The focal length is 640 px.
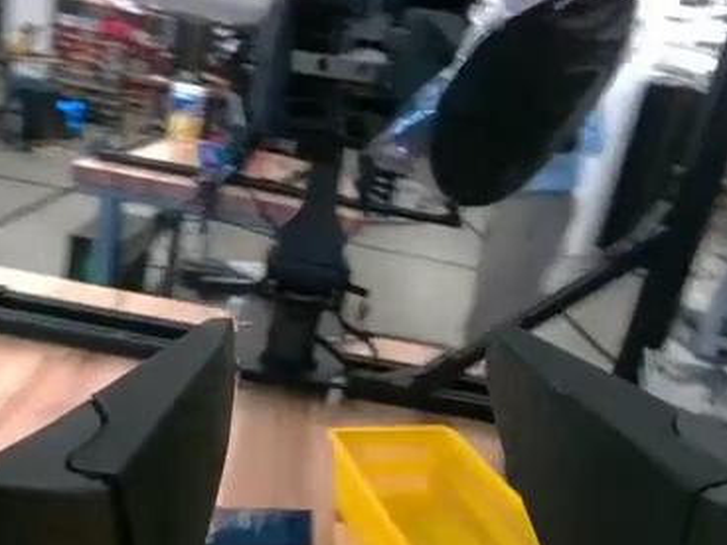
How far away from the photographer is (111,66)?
410.3 cm

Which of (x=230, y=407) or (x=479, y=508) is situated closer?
(x=230, y=407)

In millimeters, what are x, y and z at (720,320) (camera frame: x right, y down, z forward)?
(1835, 248, 3491)

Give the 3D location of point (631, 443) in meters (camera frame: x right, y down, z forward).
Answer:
(0.028, 0.018, 0.070)

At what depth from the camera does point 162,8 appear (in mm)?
4031

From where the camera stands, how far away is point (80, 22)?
4.038m

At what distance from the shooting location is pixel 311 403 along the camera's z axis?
0.705 metres

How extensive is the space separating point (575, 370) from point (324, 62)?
233mm

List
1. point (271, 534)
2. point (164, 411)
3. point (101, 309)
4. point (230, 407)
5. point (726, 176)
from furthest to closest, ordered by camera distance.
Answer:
point (101, 309)
point (726, 176)
point (271, 534)
point (230, 407)
point (164, 411)

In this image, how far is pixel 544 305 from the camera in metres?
0.754

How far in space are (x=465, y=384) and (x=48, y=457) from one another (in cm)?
75.7

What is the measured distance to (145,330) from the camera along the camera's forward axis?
763mm

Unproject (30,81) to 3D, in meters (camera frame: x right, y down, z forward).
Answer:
(-2.284, -1.307, 4.143)

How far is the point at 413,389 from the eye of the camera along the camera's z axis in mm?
749

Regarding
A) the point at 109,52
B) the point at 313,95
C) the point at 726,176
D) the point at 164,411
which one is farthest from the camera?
the point at 109,52

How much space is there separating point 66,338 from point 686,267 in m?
0.691

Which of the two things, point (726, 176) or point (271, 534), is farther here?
point (726, 176)

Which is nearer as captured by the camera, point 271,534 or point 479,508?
point 271,534

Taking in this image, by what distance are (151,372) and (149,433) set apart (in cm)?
1.8

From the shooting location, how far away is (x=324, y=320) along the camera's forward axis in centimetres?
71.5

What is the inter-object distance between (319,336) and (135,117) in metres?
3.957

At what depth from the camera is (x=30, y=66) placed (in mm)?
4121
